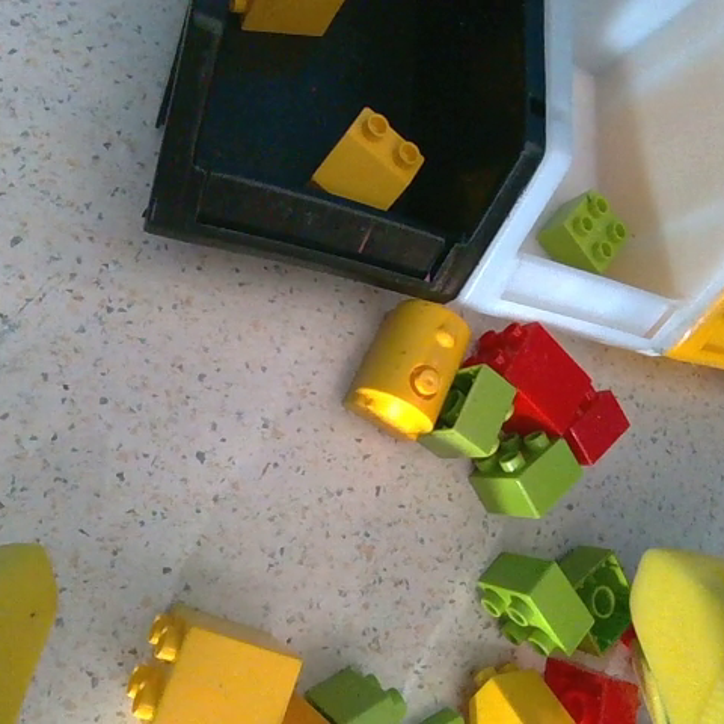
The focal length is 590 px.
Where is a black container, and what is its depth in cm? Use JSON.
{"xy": [258, 104], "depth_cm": 24.0}
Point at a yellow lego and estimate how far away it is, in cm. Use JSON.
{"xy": [368, 169], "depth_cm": 22.8}
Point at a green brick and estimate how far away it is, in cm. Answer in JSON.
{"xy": [536, 607], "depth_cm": 22.3}
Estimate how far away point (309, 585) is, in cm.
22.0
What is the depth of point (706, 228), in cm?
26.0
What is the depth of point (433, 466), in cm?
25.1
